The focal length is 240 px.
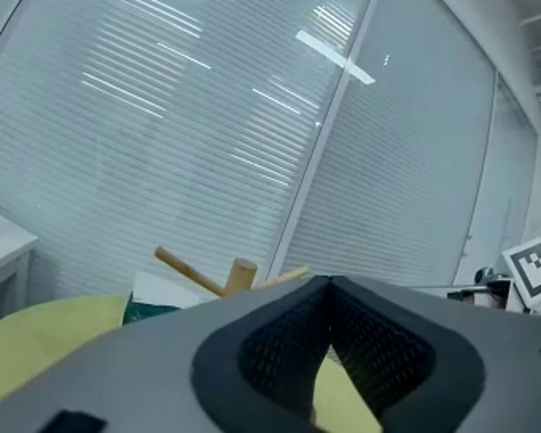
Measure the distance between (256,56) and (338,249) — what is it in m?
0.71

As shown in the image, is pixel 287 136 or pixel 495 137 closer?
pixel 287 136

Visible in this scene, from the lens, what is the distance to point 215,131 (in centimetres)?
67.3

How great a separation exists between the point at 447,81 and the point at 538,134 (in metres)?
1.70

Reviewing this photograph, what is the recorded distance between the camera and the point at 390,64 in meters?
0.76

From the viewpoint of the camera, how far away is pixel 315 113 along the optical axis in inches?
28.99

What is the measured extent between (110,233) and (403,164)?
41.34 inches

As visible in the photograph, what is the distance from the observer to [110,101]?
0.58m

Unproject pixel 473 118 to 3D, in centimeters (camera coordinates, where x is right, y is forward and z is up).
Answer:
(112.3, 95.7, 50.7)

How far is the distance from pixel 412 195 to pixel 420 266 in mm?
370

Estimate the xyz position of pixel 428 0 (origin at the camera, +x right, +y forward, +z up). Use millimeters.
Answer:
(774, 730, 1089)

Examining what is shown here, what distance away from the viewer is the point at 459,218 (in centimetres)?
105.1

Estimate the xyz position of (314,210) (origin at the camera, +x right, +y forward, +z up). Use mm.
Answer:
(145, 806, 16)

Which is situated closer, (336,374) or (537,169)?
(336,374)

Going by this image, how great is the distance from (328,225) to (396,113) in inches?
21.05

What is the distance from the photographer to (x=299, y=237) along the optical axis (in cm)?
81.4

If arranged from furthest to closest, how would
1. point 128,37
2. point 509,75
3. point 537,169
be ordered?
1. point 537,169
2. point 509,75
3. point 128,37

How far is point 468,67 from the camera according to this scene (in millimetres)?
882

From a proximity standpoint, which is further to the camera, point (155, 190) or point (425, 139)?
point (425, 139)

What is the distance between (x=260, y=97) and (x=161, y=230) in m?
0.48

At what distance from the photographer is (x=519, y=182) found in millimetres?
1267

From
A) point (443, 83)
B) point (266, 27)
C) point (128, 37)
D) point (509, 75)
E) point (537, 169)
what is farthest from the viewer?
point (537, 169)

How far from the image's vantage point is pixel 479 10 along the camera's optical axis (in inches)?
32.29
